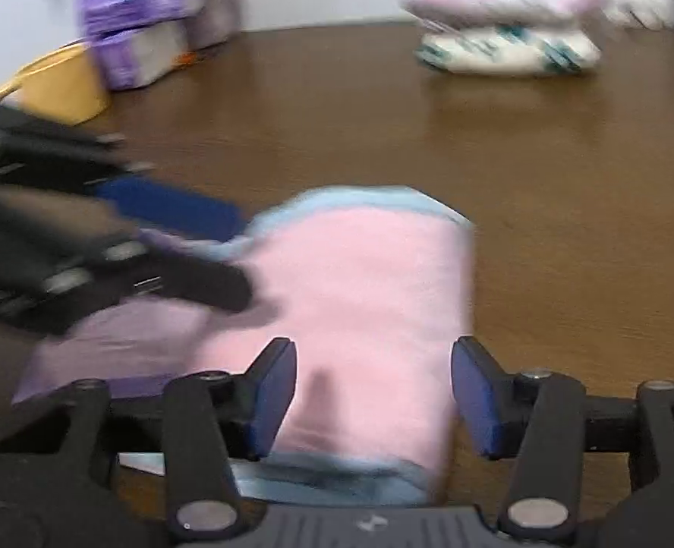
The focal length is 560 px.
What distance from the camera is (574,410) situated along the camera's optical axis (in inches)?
3.28

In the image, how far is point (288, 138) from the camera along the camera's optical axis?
1.446ft

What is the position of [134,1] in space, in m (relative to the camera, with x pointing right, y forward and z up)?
(-0.241, 0.574, 0.308)

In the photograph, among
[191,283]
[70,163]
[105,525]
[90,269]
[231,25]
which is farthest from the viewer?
[231,25]

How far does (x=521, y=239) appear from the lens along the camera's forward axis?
288mm

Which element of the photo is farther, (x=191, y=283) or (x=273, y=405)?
(x=191, y=283)

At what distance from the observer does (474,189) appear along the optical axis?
33.3 centimetres

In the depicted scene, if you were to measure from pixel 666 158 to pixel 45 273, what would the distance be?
0.36 meters

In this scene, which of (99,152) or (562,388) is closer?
(562,388)

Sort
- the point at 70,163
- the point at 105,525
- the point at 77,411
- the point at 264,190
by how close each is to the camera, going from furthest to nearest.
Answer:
the point at 264,190 > the point at 70,163 > the point at 77,411 > the point at 105,525

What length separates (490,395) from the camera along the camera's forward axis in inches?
3.87

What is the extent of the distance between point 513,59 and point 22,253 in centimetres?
43.6

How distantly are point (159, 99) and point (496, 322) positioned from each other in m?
0.49

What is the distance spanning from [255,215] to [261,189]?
31 millimetres

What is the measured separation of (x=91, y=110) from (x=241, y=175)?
0.30 metres

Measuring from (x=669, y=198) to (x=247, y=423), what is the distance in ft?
0.97

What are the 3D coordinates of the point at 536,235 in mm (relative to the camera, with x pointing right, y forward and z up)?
(106, 288, 19)

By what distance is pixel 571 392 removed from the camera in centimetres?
9.0

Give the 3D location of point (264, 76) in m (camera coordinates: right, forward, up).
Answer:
(-0.080, 0.584, 0.212)

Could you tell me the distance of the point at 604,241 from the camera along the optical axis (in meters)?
0.27

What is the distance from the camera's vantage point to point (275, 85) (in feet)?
1.81

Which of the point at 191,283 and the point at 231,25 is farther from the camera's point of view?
the point at 231,25

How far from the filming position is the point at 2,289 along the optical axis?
133 millimetres
